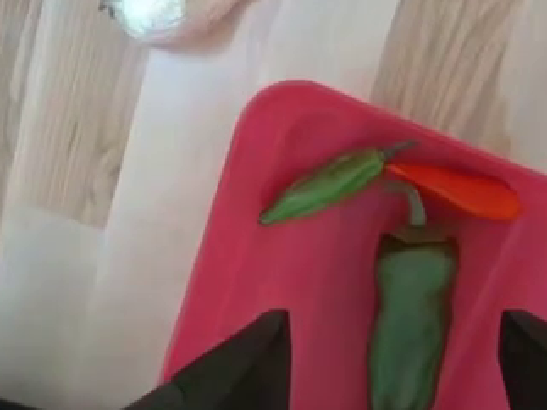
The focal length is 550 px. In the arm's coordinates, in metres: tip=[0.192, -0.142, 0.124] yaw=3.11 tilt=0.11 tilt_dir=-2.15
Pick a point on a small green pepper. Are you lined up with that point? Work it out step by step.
Small green pepper: pixel (327, 183)
Spot straight below the gripper: (353, 211)
Error right in the picture ≈ -0.011 m
Error up in the picture ≈ 0.014 m
Picture right, in the arm's axes = (cos(yaw), sin(yaw)) = (cos(3.11), sin(3.11)) = (-1.000, 0.032)
Picture up, in the arm's axes = (-sin(yaw), cos(yaw)) = (-0.032, -1.000)
Move = error right * picture right + error up * picture up = -0.011 * (-1.000, 0.032) + 0.014 * (-0.032, -1.000) = (0.011, -0.014) m
Target = tip + move = (0.192, -0.142) + (0.011, -0.014) = (0.203, -0.156) m
Distance to move = sqrt(0.011^2 + (-0.014)^2) = 0.018 m
Lined up (within 0.02 m)? 0.018 < 0.02, so yes
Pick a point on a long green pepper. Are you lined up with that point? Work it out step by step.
Long green pepper: pixel (403, 341)
Spot straight below the gripper: (353, 211)
Error right in the picture ≈ 0.017 m
Error up in the picture ≈ -0.045 m
Picture right, in the arm's axes = (cos(yaw), sin(yaw)) = (cos(3.11), sin(3.11)) = (-1.000, 0.032)
Picture up, in the arm's axes = (-sin(yaw), cos(yaw)) = (-0.032, -1.000)
Move = error right * picture right + error up * picture up = 0.017 * (-1.000, 0.032) + (-0.045) * (-0.032, -1.000) = (-0.016, 0.046) m
Target = tip + move = (0.192, -0.142) + (-0.016, 0.046) = (0.176, -0.096) m
Distance to move = sqrt((-0.016)^2 + 0.046^2) = 0.049 m
Lined up (within 0.02 m)? 0.049 >= 0.02, so no
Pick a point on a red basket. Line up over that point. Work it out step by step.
Red basket: pixel (290, 254)
Spot straight below the gripper: (353, 211)
Error right in the picture ≈ -0.027 m
Error up in the picture ≈ -0.020 m
Picture right, in the arm's axes = (cos(yaw), sin(yaw)) = (cos(3.11), sin(3.11)) = (-1.000, 0.032)
Picture up, in the arm's axes = (-sin(yaw), cos(yaw)) = (-0.032, -1.000)
Move = error right * picture right + error up * picture up = -0.027 * (-1.000, 0.032) + (-0.020) * (-0.032, -1.000) = (0.028, 0.019) m
Target = tip + move = (0.192, -0.142) + (0.028, 0.019) = (0.220, -0.123) m
Distance to move = sqrt(0.028^2 + 0.019^2) = 0.034 m
Lined up before the move (within 0.02 m)? 0.034 >= 0.02, so no
